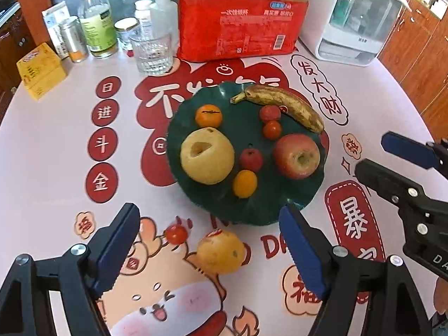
Query: The pear at (207, 155) is how far from the camera, in cm?
Result: 25.4 cm
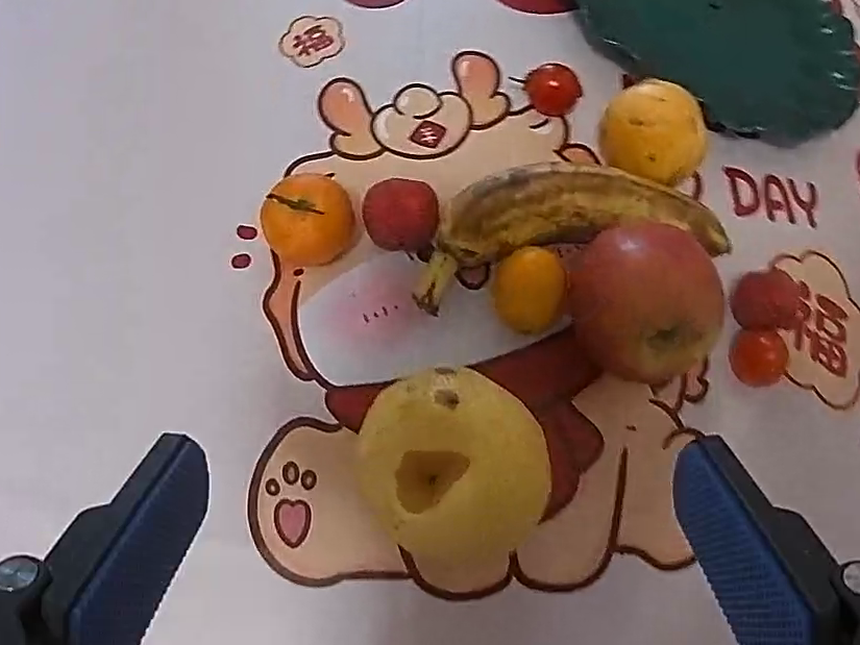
Query: The green scalloped plate at (698, 11) is how far from the camera, in cm?
Result: 38.2 cm
